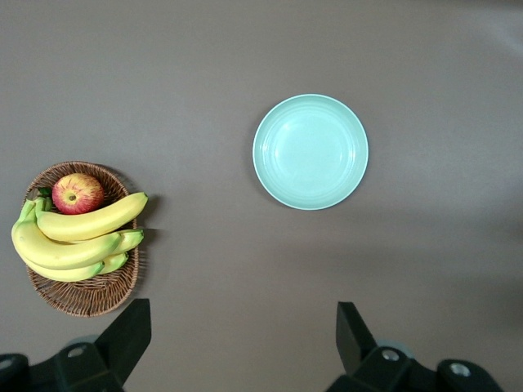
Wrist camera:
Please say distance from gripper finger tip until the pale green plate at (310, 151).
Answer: 436 mm
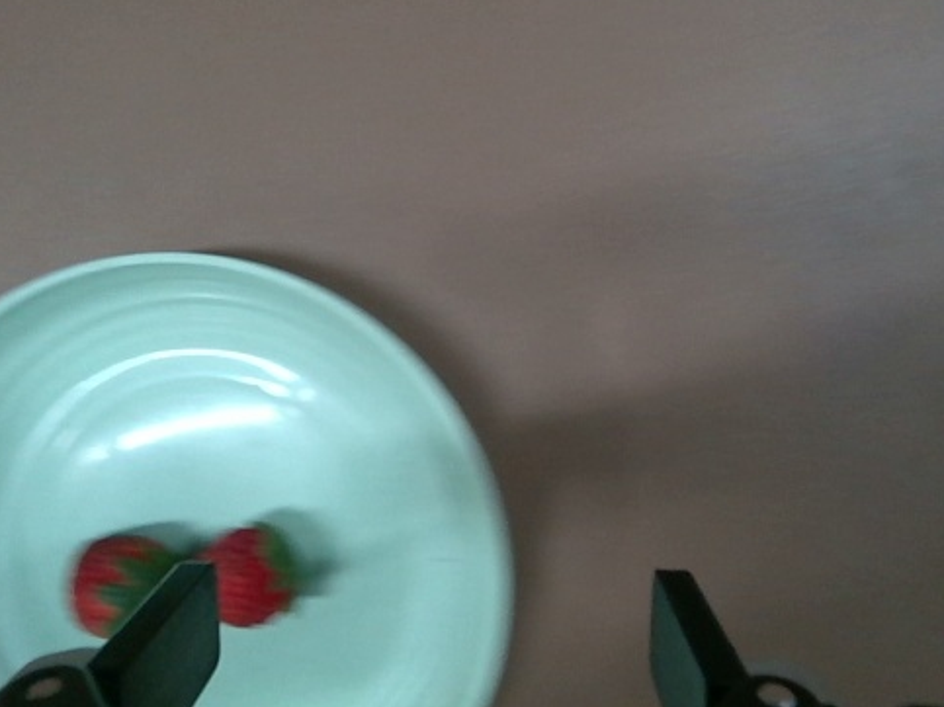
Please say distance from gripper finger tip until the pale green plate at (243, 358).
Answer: 115 mm
